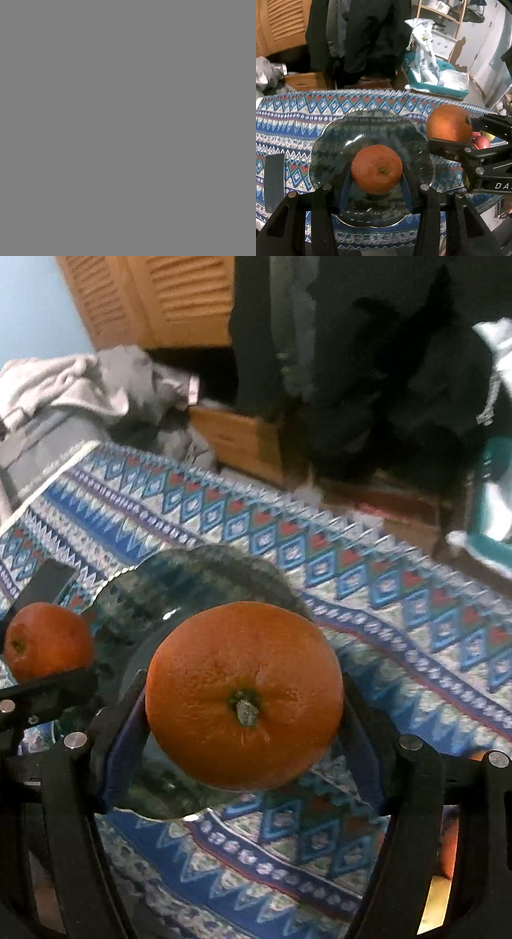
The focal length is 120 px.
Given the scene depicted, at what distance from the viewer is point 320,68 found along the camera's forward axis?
18.64 inches

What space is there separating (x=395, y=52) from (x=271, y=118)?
1.858 feet

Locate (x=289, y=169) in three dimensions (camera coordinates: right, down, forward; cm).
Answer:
(-22.9, 10.0, 21.4)

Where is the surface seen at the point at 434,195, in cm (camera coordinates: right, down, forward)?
(3.4, 4.4, 6.6)

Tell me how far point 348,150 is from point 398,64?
1.660 ft

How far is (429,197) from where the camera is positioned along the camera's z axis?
65 mm

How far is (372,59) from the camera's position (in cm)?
53.6

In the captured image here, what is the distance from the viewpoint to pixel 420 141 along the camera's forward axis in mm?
259

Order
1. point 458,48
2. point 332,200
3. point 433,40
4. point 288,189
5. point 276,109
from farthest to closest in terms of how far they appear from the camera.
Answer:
point 458,48 > point 433,40 > point 276,109 > point 288,189 > point 332,200

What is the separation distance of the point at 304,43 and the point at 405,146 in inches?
26.59

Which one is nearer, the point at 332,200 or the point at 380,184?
the point at 332,200

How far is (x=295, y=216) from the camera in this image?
4.0 centimetres

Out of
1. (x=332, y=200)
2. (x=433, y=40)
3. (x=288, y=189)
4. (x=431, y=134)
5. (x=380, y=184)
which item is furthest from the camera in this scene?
(x=433, y=40)

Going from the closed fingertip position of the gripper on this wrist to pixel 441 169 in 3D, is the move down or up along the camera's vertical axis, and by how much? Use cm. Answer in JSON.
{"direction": "down", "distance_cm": 6.0}

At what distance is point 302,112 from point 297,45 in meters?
0.48

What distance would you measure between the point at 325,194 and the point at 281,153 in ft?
0.91

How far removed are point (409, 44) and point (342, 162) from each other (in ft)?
1.63

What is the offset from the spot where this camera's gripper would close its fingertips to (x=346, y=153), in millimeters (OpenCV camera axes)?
(-74, 18, 130)

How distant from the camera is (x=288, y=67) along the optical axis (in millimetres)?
579

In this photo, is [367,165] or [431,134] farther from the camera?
[431,134]

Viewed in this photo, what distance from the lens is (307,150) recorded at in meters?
0.25

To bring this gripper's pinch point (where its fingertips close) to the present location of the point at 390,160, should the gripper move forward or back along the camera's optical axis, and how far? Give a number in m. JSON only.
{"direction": "back", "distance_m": 0.035}

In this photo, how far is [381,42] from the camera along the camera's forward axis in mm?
466

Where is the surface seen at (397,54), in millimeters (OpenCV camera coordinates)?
(71, -345, 493)

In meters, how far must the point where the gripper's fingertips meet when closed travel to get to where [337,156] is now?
0.16

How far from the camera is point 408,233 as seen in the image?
0.17m

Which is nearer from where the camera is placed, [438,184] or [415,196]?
[415,196]
